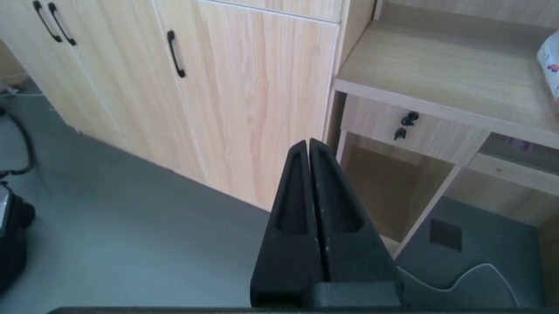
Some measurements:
> Estimate the distance between the camera and the grey floor near (x=130, y=235). Measure in mm. No need to be exact. Number only.
1115
> Point (x=240, y=136): how much farther than the cabinet doors near (x=253, y=87) in mm? No need to be exact. Number only.
154
> From the camera, how far is point (x=108, y=235) in mm? No need to be exact. Number only.
1114
> Is it point (x=122, y=119) or point (x=293, y=126) that's farther from the camera?
point (x=122, y=119)
> How far is point (x=203, y=258) from where the picture was taken in mm? No need to be exact. Number only.
1066
> Quick one: how much further out is point (x=35, y=16) than point (x=256, y=39) in mm? No need to be exact. Number only.
234
> What is the Euclidean distance between the grey floor near (x=130, y=235) and the cabinet doors near (x=253, y=87) in mm? No need to be exact. Number only.
807
